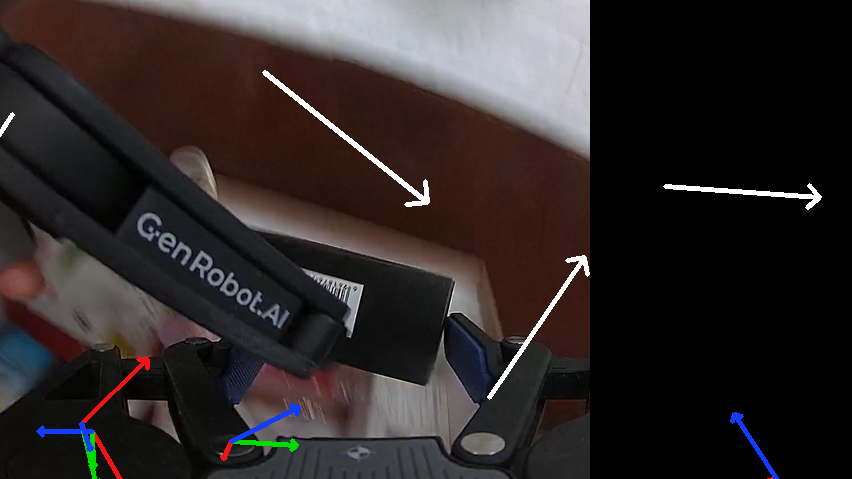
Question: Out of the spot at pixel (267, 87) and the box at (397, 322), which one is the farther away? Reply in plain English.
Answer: Of the spot at pixel (267, 87) and the box at (397, 322), the one farther from the camera is the spot at pixel (267, 87).

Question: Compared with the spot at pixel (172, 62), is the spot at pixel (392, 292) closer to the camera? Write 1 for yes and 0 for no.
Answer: 1

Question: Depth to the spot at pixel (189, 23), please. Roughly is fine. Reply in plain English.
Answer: The spot at pixel (189, 23) lies at roughly 10 inches from the camera.

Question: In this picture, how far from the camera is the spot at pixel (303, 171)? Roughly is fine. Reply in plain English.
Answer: From the lens, the spot at pixel (303, 171) is about 11 inches away.

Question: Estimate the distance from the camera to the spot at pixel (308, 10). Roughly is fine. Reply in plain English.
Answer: Seen from the camera, the spot at pixel (308, 10) lies at a depth of 11 inches.

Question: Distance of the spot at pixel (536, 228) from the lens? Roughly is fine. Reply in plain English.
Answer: From where the picture was taken, the spot at pixel (536, 228) is about 10 inches away.

